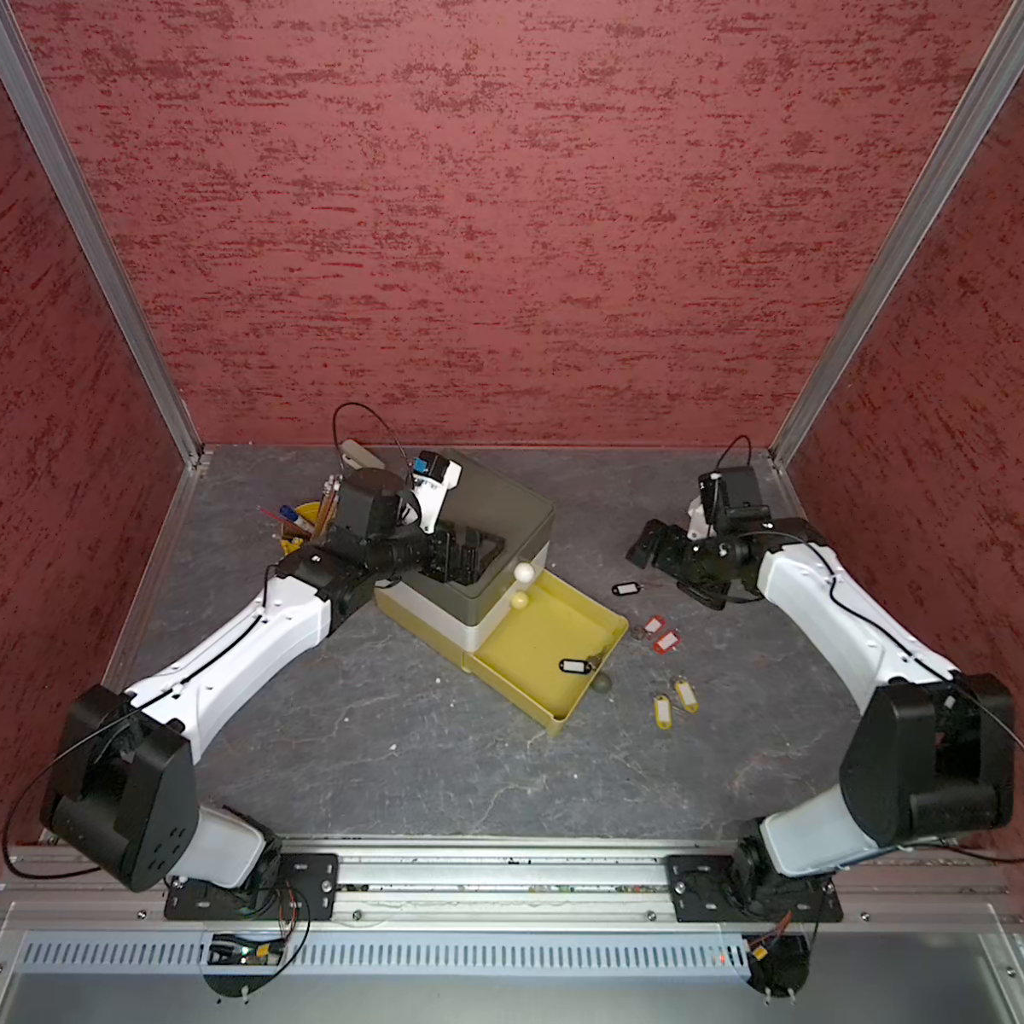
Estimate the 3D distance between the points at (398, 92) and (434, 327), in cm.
35.3
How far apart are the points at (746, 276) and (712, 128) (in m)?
0.25
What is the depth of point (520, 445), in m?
1.26
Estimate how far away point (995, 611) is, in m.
0.78
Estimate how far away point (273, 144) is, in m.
0.83
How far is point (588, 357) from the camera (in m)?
1.10
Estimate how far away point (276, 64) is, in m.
0.76
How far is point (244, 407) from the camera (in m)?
1.20
